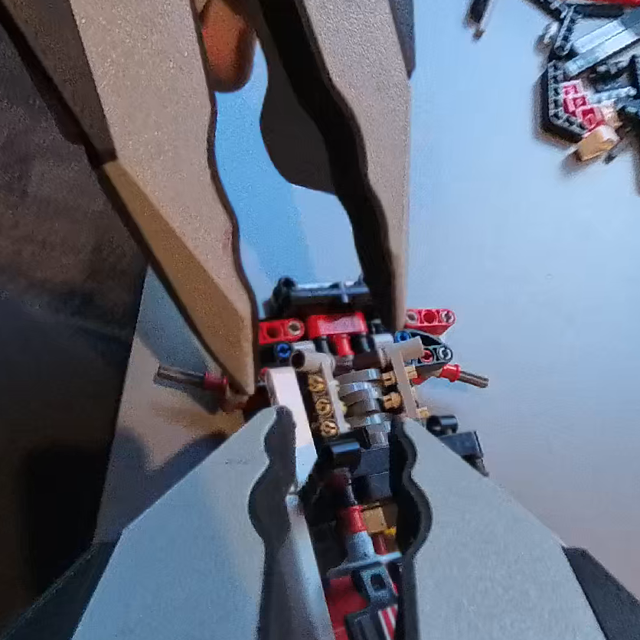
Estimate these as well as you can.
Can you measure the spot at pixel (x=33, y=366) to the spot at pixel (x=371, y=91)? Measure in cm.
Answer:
25.0
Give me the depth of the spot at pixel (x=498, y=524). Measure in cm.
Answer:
9.3
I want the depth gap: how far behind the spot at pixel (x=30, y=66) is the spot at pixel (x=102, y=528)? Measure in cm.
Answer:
5.4
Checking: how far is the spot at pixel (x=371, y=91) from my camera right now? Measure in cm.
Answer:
17.6
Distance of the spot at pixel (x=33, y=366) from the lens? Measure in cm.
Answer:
34.2
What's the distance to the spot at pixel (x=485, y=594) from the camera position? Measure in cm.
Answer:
7.8
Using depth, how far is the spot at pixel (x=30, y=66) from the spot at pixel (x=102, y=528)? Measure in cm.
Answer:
13.1
